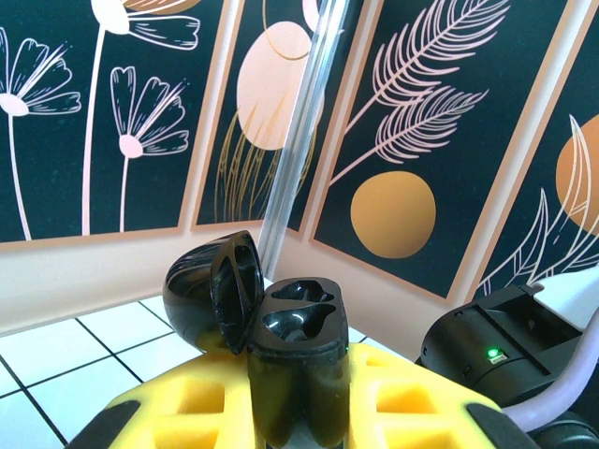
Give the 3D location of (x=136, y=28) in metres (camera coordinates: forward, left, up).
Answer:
(0.482, 0.212, 0.261)

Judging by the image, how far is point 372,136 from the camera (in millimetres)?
760

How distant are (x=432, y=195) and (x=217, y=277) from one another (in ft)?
2.259

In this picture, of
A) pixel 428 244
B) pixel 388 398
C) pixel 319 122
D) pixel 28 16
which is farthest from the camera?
pixel 319 122

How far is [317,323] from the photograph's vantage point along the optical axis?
0.274ft

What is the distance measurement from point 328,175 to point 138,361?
0.528 meters

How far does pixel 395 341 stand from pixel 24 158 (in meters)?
0.689

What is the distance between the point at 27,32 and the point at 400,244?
2.148ft

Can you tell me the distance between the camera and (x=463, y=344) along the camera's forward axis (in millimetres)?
186

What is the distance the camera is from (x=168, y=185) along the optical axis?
0.617 metres

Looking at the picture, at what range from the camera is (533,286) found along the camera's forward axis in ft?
0.651

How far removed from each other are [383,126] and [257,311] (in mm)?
723

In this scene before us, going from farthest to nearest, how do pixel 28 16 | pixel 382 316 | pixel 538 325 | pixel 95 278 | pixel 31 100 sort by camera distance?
1. pixel 382 316
2. pixel 95 278
3. pixel 31 100
4. pixel 28 16
5. pixel 538 325

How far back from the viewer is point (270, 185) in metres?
0.851

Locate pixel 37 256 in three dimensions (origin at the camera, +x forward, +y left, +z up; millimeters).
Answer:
(486, 344, -40)

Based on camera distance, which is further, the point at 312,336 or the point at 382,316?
the point at 382,316

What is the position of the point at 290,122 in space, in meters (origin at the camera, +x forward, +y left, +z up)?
(0.824, 0.016, 0.233)

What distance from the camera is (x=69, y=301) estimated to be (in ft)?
1.788

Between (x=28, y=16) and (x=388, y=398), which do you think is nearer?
(x=388, y=398)

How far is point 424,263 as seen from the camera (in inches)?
28.37

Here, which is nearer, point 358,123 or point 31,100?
point 31,100

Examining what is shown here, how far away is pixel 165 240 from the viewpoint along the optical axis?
0.654 meters

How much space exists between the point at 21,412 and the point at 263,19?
2.162 feet
